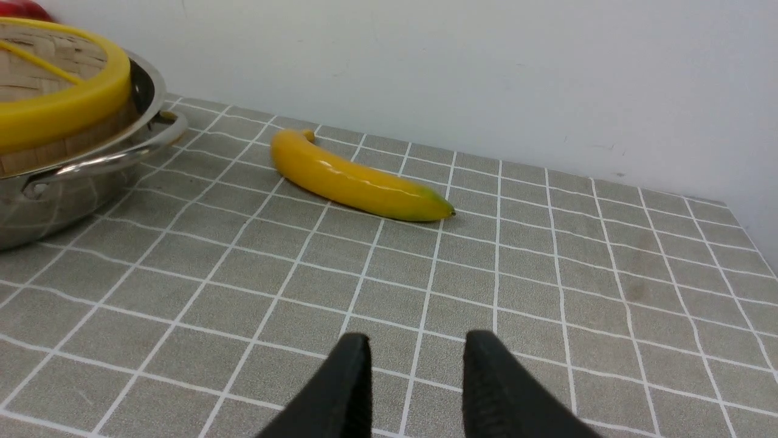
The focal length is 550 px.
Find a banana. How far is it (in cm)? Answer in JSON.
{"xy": [349, 183], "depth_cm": 46.3}
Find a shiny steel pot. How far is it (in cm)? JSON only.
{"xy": [52, 195], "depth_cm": 35.2}
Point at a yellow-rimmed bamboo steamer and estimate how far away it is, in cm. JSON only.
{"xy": [82, 89], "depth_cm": 37.1}
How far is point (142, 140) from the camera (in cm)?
38.6
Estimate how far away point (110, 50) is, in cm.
42.9
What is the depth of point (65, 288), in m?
0.356
